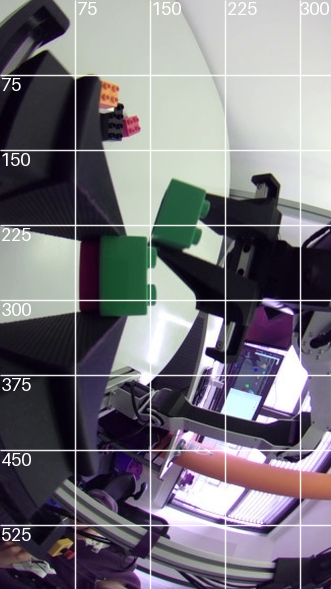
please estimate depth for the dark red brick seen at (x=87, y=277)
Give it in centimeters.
About 9.6 cm
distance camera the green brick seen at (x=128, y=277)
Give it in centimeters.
About 9.2 cm
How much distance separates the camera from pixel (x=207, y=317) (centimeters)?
About 117.6 cm
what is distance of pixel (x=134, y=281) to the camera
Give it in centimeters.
About 9.2 cm
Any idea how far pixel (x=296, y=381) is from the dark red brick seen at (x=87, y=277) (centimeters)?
About 242.7 cm
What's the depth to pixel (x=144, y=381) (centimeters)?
About 66.7 cm
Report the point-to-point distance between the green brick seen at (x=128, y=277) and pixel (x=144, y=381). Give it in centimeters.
About 63.8 cm
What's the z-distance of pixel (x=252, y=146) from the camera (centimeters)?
About 78.9 cm
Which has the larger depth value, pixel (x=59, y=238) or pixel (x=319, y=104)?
Pixel (x=319, y=104)
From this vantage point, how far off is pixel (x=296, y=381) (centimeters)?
About 192.1 cm
